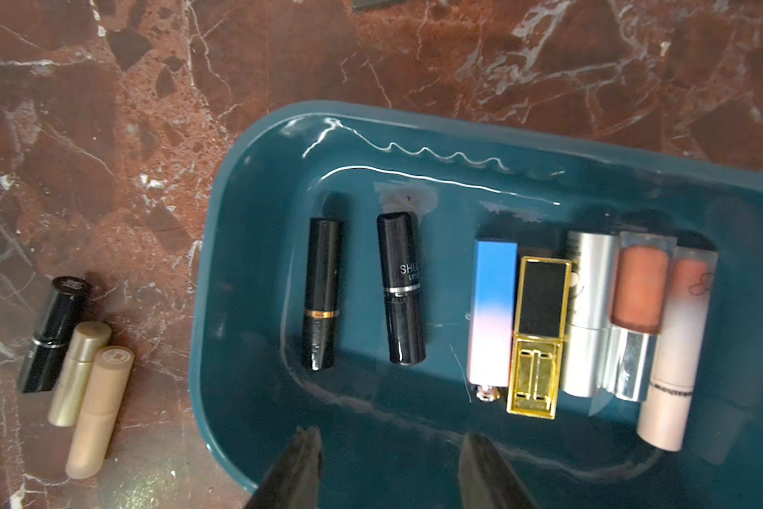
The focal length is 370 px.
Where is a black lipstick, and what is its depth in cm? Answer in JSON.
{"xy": [397, 241], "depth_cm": 19.0}
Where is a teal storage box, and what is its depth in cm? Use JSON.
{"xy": [726, 499], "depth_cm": 15.7}
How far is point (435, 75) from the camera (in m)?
0.20
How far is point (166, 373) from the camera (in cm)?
24.4
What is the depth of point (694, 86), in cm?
18.0
